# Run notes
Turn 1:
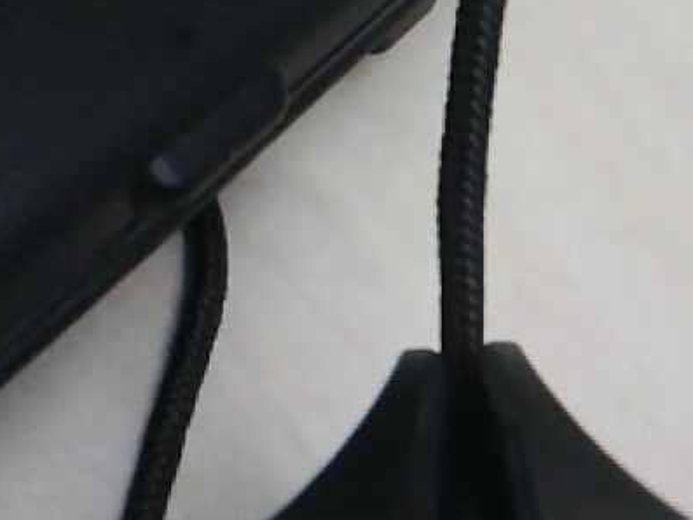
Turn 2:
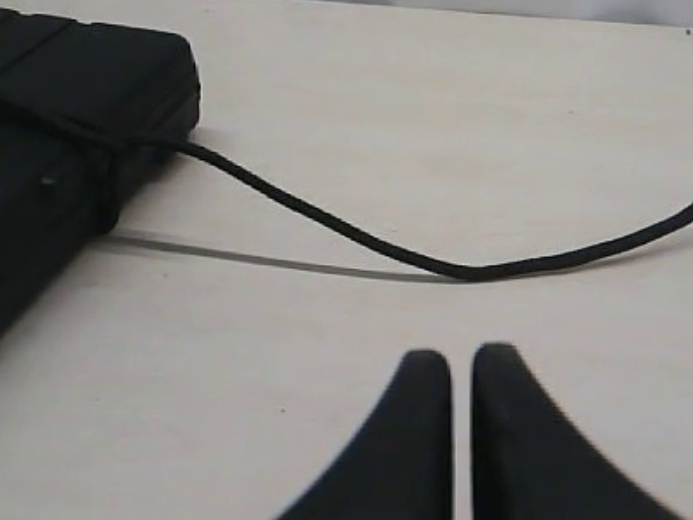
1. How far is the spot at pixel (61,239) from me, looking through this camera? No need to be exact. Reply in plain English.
Around 430 mm.
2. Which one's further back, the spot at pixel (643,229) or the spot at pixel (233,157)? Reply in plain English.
My answer is the spot at pixel (233,157).
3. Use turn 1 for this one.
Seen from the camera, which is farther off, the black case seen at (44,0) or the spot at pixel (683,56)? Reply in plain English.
My answer is the spot at pixel (683,56).
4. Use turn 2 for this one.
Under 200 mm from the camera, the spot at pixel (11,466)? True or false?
False
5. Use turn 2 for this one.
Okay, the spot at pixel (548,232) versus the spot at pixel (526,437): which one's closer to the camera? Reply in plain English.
The spot at pixel (526,437).
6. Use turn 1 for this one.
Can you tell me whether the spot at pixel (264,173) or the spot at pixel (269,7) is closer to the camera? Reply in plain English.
the spot at pixel (269,7)
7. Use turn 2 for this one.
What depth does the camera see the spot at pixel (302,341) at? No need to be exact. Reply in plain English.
I'd say 398 mm.
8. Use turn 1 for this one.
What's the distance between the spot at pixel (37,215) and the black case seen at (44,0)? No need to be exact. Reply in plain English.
~32 mm
